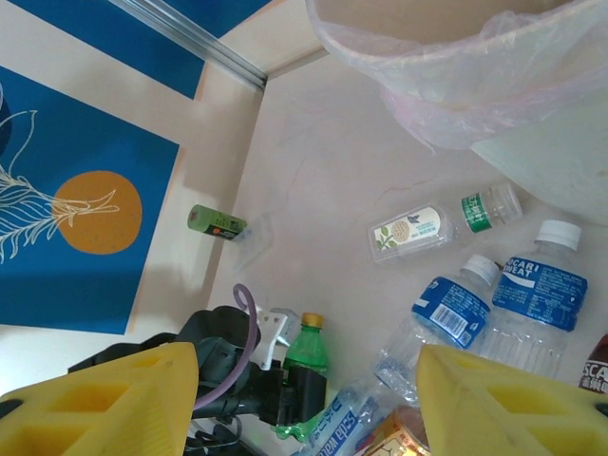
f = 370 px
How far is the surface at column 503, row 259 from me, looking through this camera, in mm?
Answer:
388 mm from the camera.
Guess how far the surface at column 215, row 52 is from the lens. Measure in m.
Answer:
Maybe 0.838 m.
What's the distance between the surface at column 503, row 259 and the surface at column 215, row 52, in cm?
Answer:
Somewhere around 74.4 cm.
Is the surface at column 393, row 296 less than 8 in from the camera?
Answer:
No.
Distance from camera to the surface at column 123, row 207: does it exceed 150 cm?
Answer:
No.
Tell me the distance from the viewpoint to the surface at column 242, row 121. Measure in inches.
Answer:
Approximately 36.1 in.
